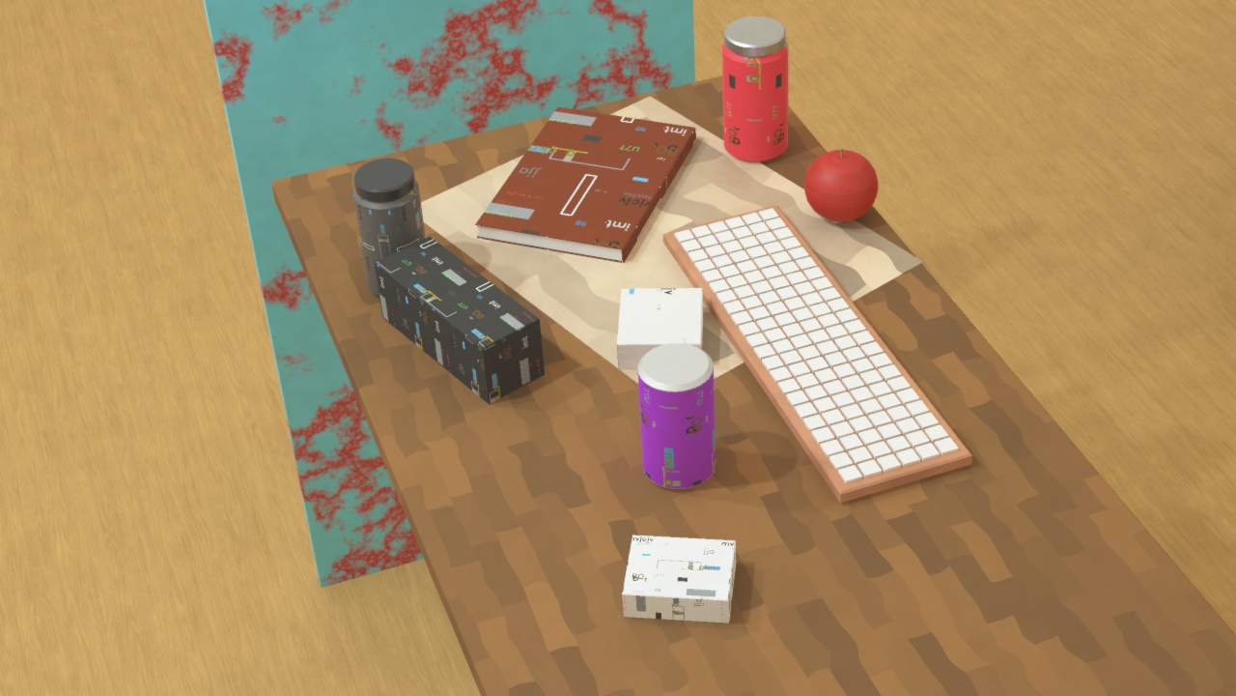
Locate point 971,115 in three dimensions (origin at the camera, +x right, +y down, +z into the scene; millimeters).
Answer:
(678, -445, 3840)

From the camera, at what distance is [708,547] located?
1.700 metres

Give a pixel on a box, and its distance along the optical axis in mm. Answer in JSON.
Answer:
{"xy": [680, 579], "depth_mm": 1672}

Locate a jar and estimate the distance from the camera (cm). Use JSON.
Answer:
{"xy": [755, 89], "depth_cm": 214.4}

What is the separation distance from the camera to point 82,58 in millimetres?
4180

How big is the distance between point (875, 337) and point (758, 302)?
0.125 meters

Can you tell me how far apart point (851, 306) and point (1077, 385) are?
4.361ft

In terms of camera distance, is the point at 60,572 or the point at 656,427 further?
the point at 60,572

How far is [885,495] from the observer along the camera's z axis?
5.843 ft

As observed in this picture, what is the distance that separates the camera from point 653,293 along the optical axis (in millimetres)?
1979

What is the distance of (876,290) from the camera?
2.017 m

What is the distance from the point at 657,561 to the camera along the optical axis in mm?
1691

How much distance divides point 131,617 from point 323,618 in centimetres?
28.2

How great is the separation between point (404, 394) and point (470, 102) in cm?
70.6

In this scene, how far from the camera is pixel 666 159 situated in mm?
2189

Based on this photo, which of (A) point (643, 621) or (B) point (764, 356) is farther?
(B) point (764, 356)

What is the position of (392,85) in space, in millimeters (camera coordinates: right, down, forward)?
(-279, -324, 2480)

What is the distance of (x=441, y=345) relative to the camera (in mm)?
1933

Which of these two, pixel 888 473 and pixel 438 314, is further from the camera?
pixel 438 314
